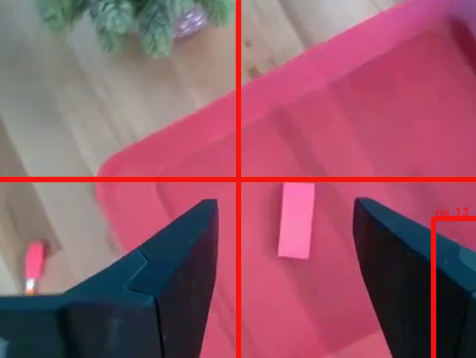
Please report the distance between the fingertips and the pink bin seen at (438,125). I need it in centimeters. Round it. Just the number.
20
